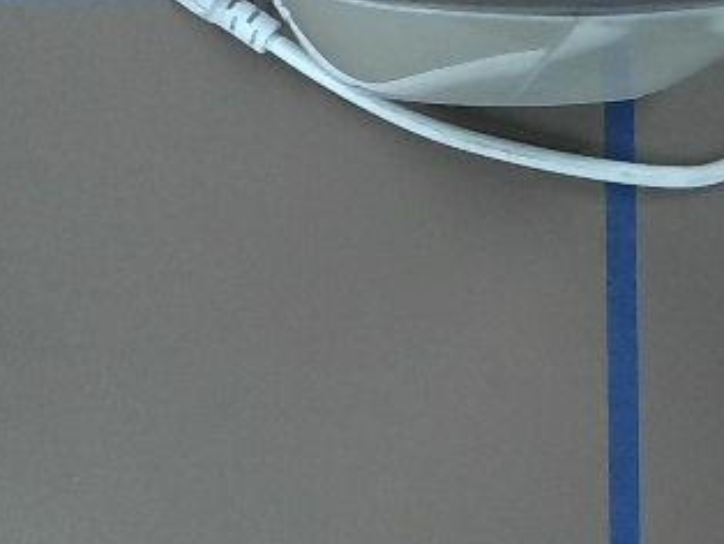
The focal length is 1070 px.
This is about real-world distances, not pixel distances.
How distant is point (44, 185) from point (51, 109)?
27 mm

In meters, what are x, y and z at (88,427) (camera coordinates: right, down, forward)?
(-0.097, 0.055, 0.381)

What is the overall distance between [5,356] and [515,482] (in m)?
0.184

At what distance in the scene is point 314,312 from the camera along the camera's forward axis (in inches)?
14.75

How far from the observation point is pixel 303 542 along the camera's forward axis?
0.379 metres

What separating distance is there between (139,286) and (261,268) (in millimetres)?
44

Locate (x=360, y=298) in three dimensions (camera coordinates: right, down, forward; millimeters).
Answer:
(0, 9, 374)

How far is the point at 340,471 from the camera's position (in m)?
0.377

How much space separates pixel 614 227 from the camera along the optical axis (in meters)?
0.368

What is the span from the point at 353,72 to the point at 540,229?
0.318 ft

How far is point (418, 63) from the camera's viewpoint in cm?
26.6

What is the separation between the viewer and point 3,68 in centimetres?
37.8

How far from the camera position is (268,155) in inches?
14.70

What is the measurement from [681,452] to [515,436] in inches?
2.17

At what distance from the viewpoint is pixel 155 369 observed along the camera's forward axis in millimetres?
379

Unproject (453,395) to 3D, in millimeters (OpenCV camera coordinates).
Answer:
(31, 42, 373)

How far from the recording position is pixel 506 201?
0.369 meters

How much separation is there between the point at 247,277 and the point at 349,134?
0.202ft
